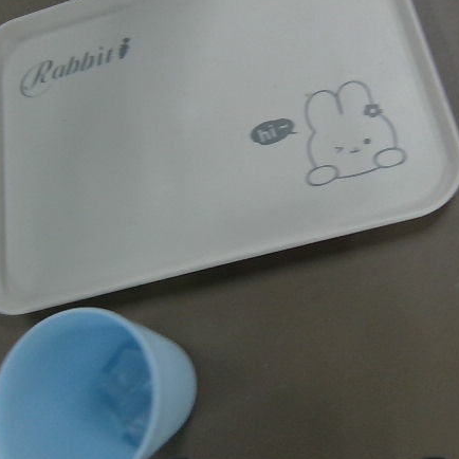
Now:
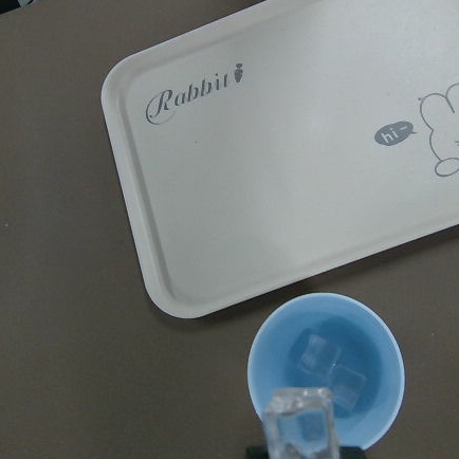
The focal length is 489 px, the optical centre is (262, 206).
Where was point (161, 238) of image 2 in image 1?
[8, 222]
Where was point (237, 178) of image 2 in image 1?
[98, 164]
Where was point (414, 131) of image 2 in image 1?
[293, 131]
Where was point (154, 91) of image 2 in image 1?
[34, 61]
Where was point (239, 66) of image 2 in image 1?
[126, 40]
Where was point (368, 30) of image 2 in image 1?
[267, 12]
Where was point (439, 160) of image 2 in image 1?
[314, 166]
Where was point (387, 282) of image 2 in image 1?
[232, 299]
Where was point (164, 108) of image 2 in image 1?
[41, 80]
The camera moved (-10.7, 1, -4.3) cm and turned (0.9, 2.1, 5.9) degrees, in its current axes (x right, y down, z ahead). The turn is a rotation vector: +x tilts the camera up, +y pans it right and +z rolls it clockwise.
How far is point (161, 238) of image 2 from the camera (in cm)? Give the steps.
In image 1: (8, 222)
Lens distortion: small
With the camera's turn undone = (8, 222) rotated by (-0.9, -2.1, -5.9) degrees = (-12, 258)
Disparity in x = -12 - 161 = -173 px
Pixels from centre = -12 - 262 = -274 px
Depth = (focal length · move right - pixels from centre · move ahead) / disparity = (489 · (-10.7) - (-274) · (-4.3)) / (-173) = (-5232.3 - 1178.2) / (-173) = -6410.5 / (-173) = 37.1 cm
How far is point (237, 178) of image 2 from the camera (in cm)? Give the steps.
In image 1: (98, 164)
Lens distortion: small
With the camera's turn undone = (98, 164) rotated by (-0.9, -2.1, -5.9) degrees = (75, 189)
Disparity in x = 75 - 237 = -162 px
Pixels from centre = 75 - 262 = -187 px
Depth = (focal length · move right - pixels from centre · move ahead) / disparity = (489 · (-10.7) - (-187) · (-4.3)) / (-162) = (-5232.3 - 804.1) / (-162) = -6036.4 / (-162) = 37.3 cm
